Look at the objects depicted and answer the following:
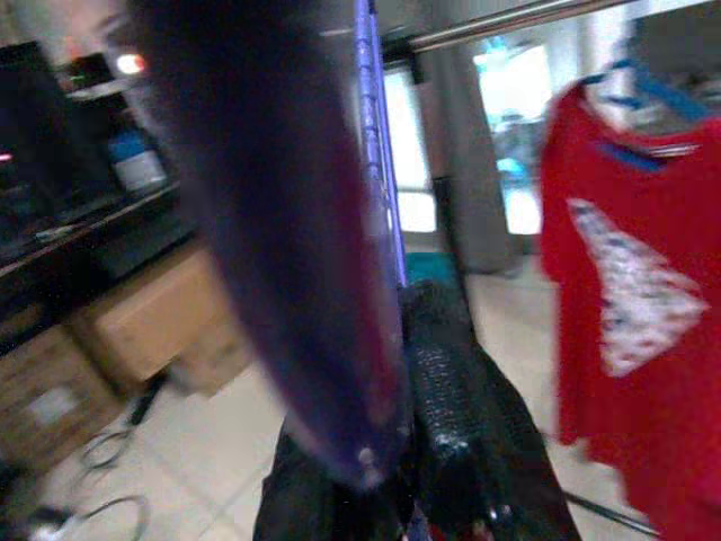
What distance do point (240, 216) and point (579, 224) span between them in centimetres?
56.3

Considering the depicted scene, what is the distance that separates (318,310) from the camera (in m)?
0.069

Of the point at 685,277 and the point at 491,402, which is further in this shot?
the point at 685,277

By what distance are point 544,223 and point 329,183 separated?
580mm

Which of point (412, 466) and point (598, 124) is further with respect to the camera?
point (598, 124)

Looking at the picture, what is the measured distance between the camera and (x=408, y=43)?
0.516m

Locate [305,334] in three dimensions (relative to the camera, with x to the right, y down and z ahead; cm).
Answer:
(-0.9, 1.0, 6.8)

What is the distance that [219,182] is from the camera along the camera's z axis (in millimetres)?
63

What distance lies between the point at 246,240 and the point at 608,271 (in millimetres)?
558

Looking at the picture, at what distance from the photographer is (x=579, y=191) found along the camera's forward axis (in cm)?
53.4

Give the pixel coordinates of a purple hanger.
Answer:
[304, 282]

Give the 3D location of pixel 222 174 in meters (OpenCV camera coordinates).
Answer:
(-0.020, -0.013, 0.063)

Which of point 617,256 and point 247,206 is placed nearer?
point 247,206

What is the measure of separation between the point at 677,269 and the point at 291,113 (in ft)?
1.618

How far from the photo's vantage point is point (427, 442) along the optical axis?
0.203 ft

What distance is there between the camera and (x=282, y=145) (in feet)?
0.206

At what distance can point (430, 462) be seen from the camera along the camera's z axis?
60 millimetres

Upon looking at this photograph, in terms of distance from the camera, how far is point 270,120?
0.061 m
